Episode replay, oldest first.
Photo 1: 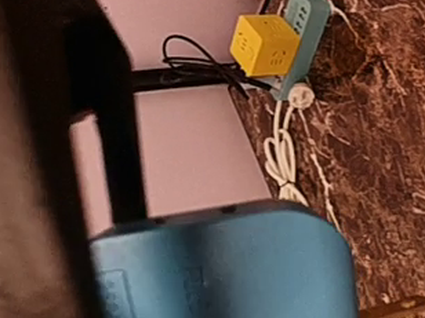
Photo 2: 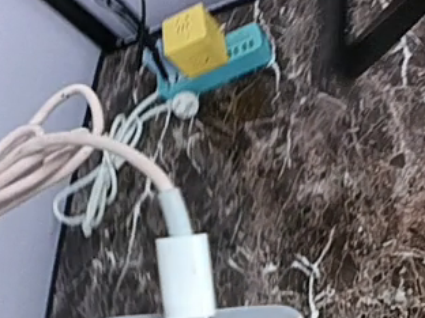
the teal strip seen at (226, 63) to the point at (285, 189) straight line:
188 millimeters
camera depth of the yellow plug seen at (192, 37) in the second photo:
549 millimeters
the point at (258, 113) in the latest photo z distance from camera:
565 millimeters
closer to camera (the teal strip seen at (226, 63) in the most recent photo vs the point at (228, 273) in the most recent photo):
The point at (228, 273) in the most recent photo
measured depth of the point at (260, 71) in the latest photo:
592 millimeters
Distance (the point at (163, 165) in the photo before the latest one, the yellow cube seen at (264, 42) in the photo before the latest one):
326 millimeters
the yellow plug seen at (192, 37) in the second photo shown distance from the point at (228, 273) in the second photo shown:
278 millimeters
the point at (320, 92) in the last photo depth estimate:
531 millimeters
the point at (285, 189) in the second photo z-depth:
499 millimeters
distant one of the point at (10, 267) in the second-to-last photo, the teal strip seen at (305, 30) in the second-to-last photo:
The teal strip seen at (305, 30) in the second-to-last photo
